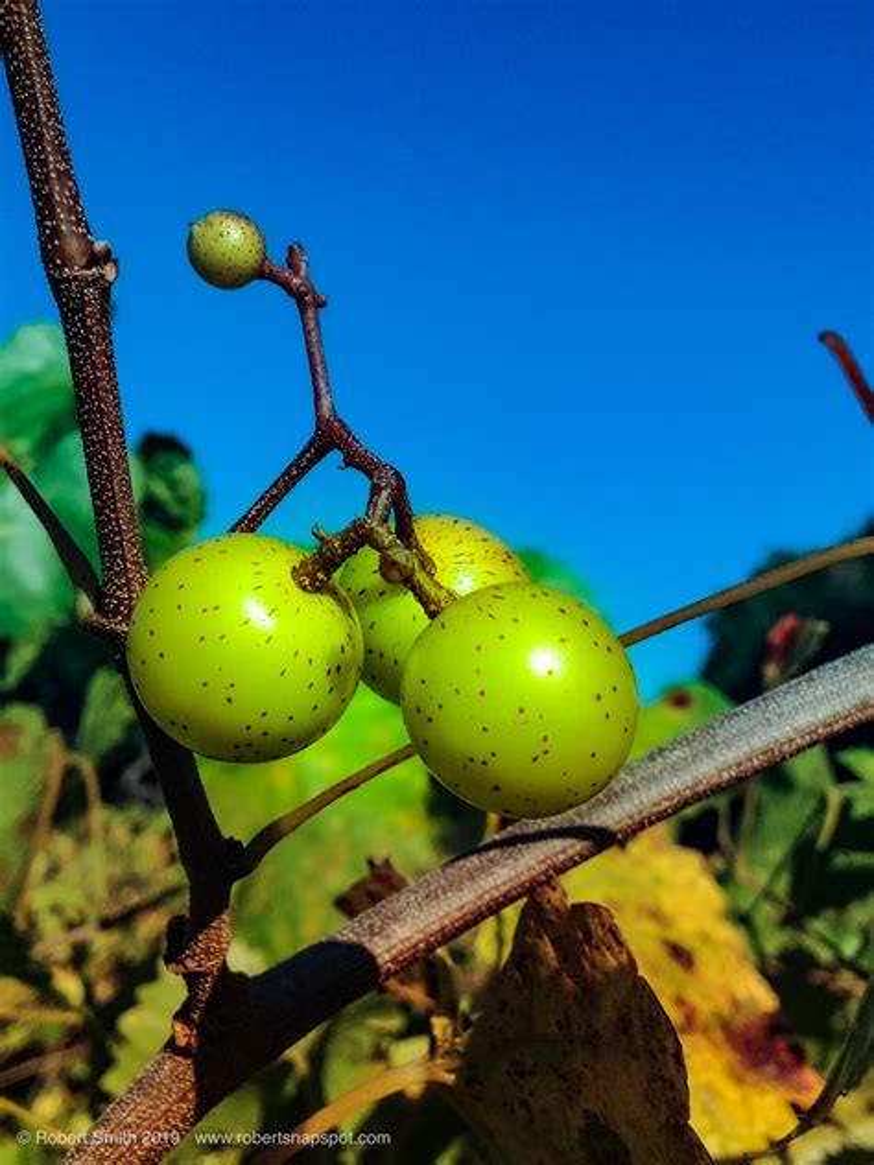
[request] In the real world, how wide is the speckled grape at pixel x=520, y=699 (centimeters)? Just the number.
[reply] 2.1
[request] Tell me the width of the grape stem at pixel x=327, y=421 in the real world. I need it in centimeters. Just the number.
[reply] 1.4
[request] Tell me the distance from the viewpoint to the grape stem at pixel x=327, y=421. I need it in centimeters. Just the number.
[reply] 19.5
